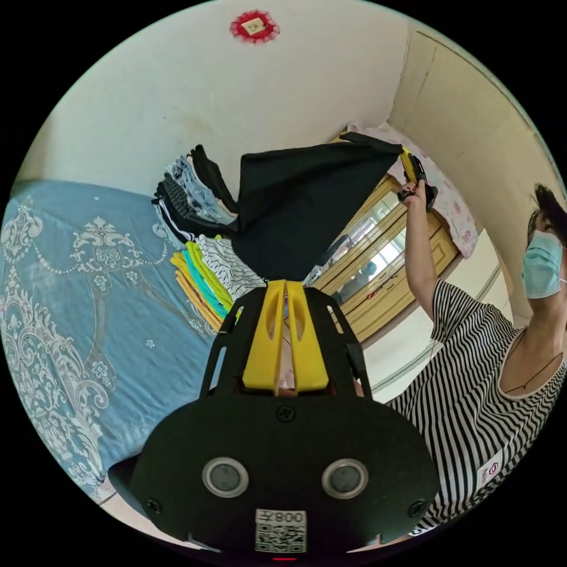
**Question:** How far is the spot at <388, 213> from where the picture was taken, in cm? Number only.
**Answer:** 175.1

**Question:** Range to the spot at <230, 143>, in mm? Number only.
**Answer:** 1012

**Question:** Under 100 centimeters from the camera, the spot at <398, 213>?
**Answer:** No

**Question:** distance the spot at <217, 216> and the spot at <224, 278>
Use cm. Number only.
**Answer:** 41.9

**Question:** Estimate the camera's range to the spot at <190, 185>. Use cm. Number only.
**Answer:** 71.6

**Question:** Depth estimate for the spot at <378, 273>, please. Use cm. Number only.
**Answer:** 187.4

